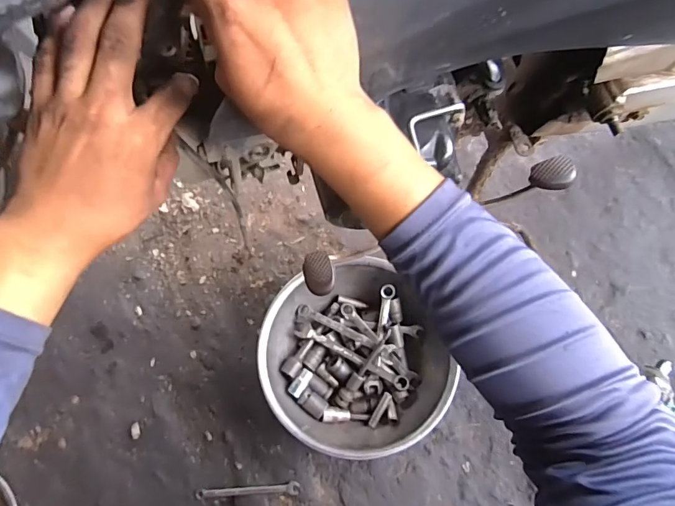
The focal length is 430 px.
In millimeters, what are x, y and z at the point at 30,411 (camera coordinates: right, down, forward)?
(-461, 238, 654)

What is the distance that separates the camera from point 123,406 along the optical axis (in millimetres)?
651

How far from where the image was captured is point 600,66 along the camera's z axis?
36.9 cm

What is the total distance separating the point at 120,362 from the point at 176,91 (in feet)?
1.737

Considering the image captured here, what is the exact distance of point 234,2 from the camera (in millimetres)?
216

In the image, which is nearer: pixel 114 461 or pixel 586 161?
pixel 114 461

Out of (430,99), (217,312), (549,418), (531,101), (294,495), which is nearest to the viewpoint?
(549,418)

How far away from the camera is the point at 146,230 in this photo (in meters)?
0.731

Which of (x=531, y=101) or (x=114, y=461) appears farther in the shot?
(x=114, y=461)

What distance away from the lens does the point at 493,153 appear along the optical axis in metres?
0.594

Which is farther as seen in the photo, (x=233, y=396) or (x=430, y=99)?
(x=233, y=396)

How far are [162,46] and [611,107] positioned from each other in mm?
389

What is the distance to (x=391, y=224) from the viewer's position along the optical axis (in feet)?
0.833

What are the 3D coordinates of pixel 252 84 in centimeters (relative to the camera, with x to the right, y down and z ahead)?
(-4.6, -9.1, 23.5)

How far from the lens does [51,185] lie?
0.255 metres

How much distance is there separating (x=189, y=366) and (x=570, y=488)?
22.30 inches

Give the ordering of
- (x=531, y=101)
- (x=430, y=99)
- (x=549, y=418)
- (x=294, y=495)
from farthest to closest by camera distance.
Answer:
(x=294, y=495) > (x=531, y=101) > (x=430, y=99) > (x=549, y=418)

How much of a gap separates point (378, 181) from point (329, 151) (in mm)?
34

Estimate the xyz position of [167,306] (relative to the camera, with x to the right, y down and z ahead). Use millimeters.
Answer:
(-274, 86, 699)

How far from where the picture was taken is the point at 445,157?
0.355 m

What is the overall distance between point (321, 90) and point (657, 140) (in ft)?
2.597

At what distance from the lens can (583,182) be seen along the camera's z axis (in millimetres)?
755

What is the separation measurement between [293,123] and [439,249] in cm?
11.0
